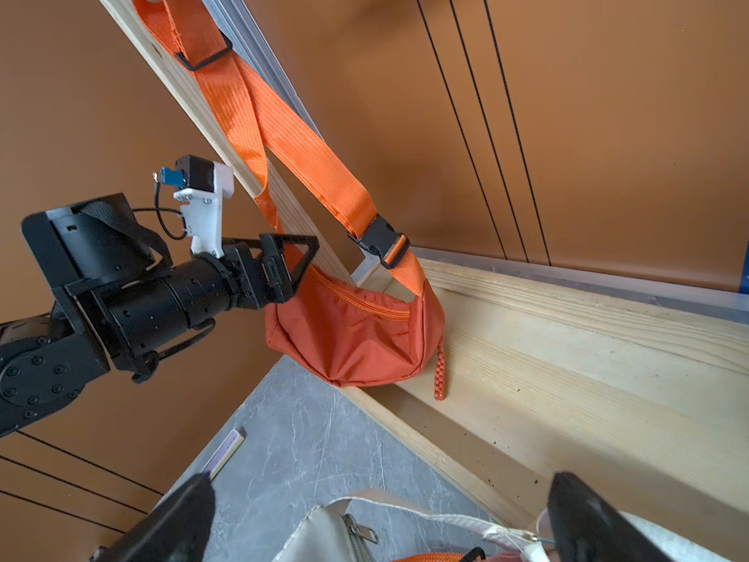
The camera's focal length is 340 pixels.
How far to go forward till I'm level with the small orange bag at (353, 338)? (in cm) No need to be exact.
roughly 32 cm
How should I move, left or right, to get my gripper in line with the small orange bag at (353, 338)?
left
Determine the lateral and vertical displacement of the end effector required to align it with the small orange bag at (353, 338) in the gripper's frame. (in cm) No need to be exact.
4 cm to the left, then 16 cm down
